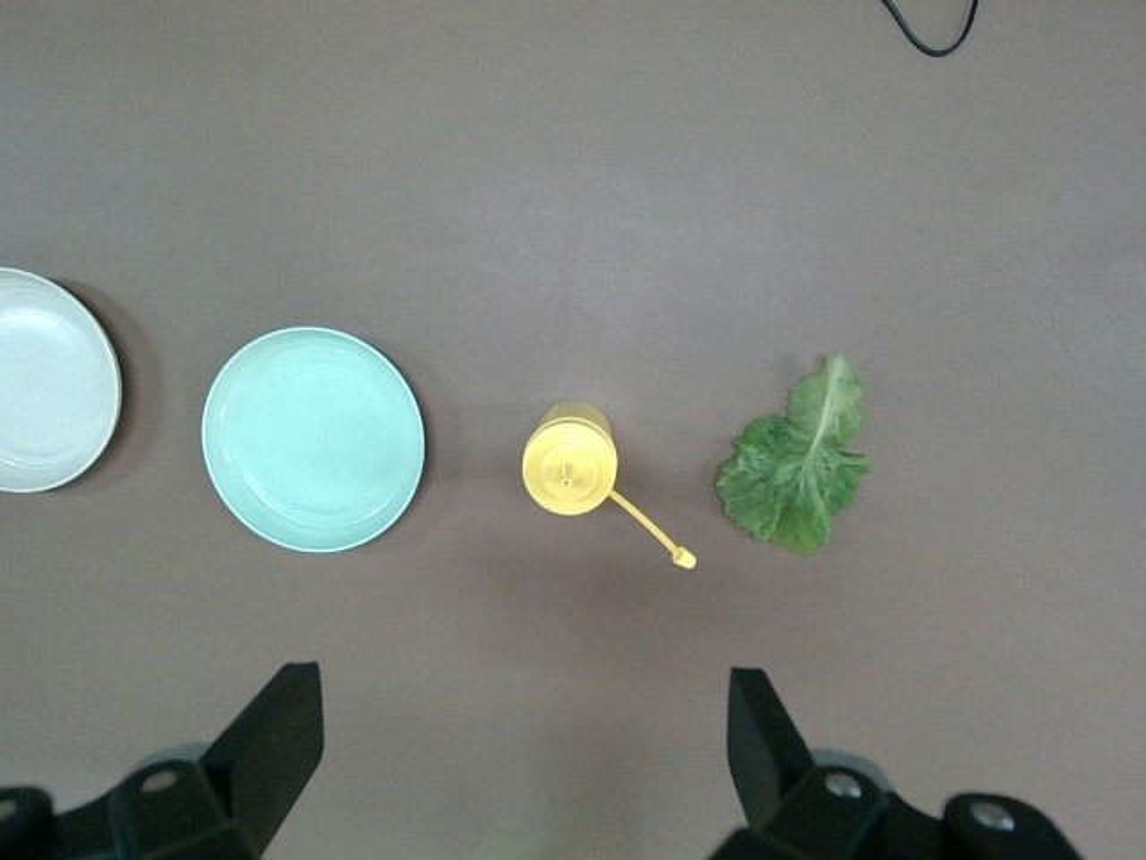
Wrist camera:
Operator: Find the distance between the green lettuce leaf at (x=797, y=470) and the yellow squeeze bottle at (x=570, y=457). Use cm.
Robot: 24.1
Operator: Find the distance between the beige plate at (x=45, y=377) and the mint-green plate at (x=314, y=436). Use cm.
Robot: 24.8
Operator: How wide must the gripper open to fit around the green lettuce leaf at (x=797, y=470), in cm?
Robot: 10.6
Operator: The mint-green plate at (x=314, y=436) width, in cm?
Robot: 19.9
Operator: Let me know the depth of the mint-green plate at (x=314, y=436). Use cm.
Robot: 61.8
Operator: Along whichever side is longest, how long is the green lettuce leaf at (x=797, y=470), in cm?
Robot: 16.4
